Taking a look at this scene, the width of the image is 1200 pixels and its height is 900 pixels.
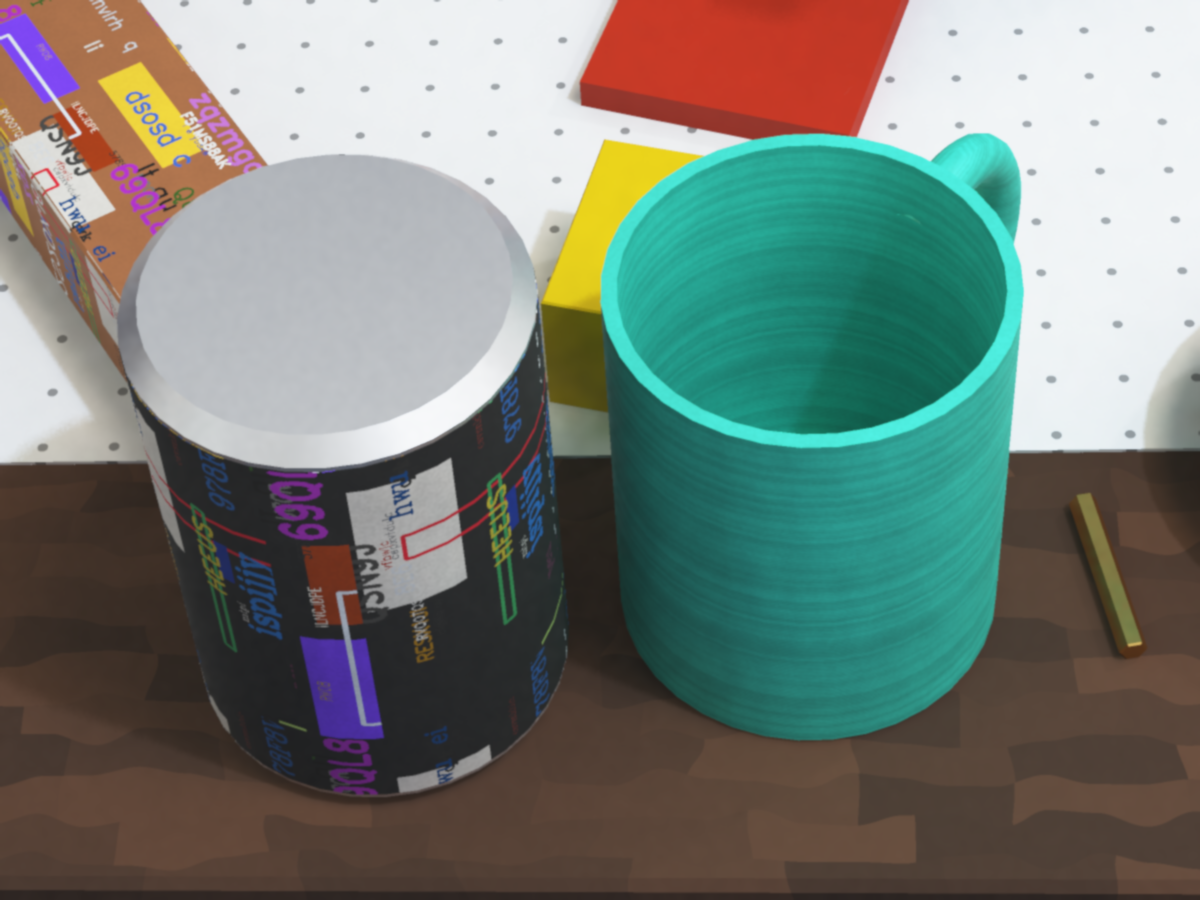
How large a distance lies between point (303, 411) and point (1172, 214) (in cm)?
24.9

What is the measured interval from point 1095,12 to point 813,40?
0.229 feet

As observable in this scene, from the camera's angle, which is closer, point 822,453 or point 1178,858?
point 822,453

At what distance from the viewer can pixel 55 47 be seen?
0.677 meters

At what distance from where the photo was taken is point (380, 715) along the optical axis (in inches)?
22.26

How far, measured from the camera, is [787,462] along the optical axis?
52.8 cm

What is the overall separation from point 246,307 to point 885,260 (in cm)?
13.3

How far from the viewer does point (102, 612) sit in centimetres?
62.3

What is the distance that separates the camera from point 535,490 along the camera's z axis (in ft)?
1.807

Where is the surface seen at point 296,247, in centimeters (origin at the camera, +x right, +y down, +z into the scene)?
(-5.4, -3.6, 53.5)

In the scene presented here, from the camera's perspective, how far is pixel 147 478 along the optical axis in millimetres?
645

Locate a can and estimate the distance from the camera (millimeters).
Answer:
(354, 467), 509 millimeters

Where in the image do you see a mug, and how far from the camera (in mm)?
(814,341), 613 mm

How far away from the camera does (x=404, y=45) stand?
725 millimetres

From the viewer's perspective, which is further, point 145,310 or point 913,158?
point 913,158

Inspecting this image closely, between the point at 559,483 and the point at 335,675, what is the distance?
9.9cm

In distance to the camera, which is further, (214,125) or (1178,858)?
(214,125)

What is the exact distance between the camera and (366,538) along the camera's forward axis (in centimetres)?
52.4

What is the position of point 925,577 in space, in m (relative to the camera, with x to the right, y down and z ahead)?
(0.061, 0.024, 0.562)
